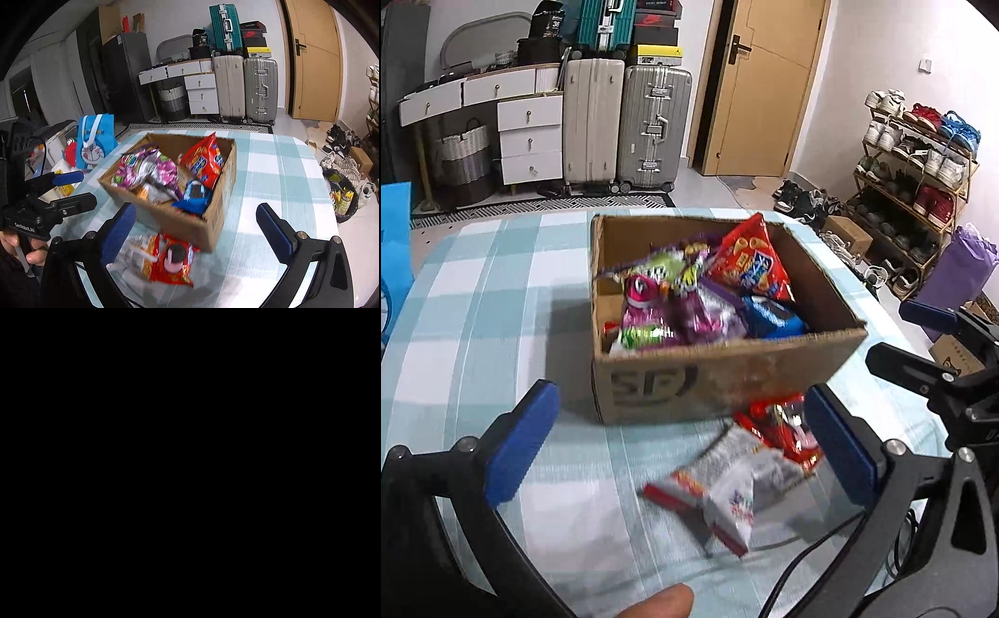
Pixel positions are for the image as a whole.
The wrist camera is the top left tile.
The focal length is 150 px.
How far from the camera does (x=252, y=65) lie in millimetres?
1192

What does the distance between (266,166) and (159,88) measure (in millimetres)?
2002

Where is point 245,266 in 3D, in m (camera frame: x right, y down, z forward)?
(0.073, 0.151, 0.166)

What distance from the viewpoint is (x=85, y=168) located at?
1.780 ft

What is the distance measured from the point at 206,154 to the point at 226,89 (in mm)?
1539

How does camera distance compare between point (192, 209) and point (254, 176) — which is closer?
point (192, 209)

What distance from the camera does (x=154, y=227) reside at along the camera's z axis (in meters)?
0.219

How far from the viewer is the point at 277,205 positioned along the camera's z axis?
23.8 cm

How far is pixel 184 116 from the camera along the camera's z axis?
196.6cm

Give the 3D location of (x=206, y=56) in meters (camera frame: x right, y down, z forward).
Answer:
(0.113, -1.233, 1.345)

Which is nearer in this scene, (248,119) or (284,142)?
(284,142)

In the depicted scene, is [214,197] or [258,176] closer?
[214,197]

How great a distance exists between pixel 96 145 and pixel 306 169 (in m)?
0.748

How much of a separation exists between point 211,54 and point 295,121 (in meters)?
1.358

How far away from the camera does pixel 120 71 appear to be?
1475 millimetres

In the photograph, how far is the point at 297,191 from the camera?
0.250m

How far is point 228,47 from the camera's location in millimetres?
1181
